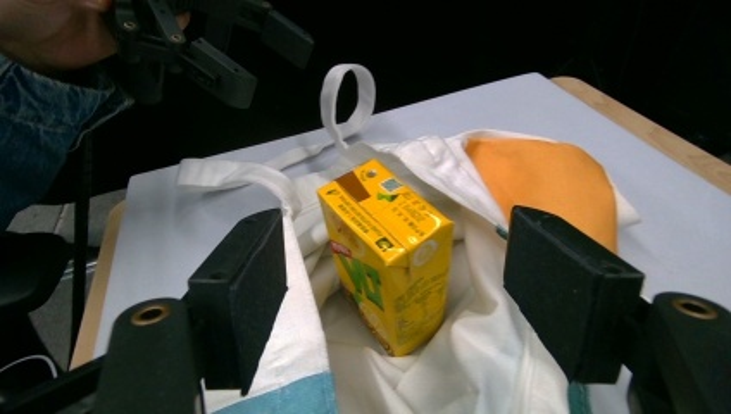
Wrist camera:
Give me the range from the camera to the spot at pixel (152, 190).
Answer: 387 mm
Where in the image do you see the carton, and how far from the camera (in mm)?
Answer: (388, 250), 168 mm
Say how far the spot at pixel (537, 387) is from the spot at pixel (366, 230).
Answer: 101 mm
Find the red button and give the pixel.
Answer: not in the image
